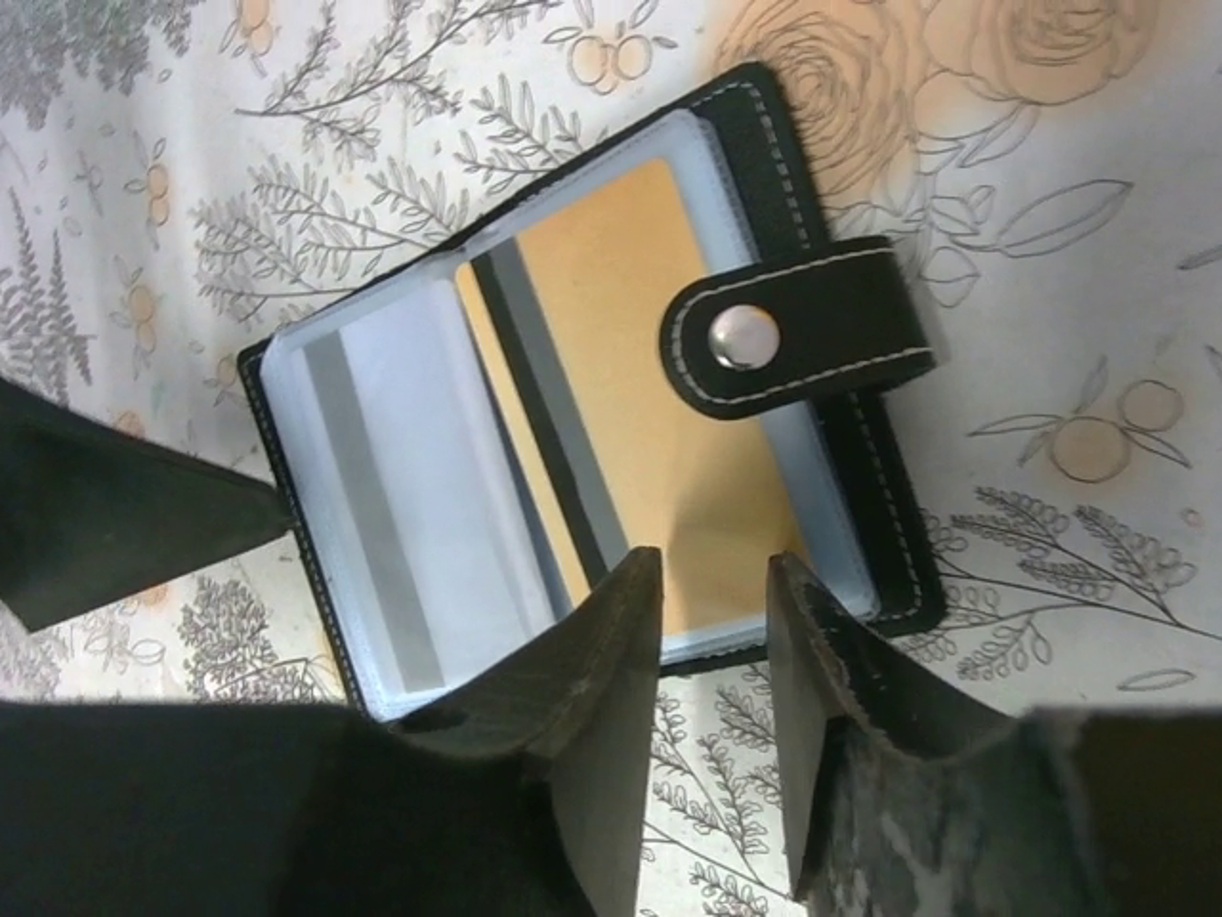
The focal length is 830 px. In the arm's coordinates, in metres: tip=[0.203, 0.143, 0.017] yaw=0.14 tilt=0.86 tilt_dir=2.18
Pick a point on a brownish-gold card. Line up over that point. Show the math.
Brownish-gold card: pixel (646, 472)
Where the gripper would land: (734, 559)
Gap right in the image: about -0.018 m
Gap up in the image: about 0.016 m
Image right, in the arm's axes = (cos(yaw), sin(yaw)) = (cos(0.14), sin(0.14)) = (0.990, 0.140)
Image up, in the arm's axes = (-sin(yaw), cos(yaw)) = (-0.140, 0.990)
Move = gap right * image right + gap up * image up = -0.018 * (0.990, 0.140) + 0.016 * (-0.140, 0.990) = (-0.020, 0.013) m
Goal = tip + move = (0.203, 0.143) + (-0.020, 0.013) = (0.183, 0.156) m
Distance to move = sqrt((-0.020)^2 + 0.013^2) = 0.024 m
Lined up before moving (within 0.02 m)? 0.024 >= 0.02, so no
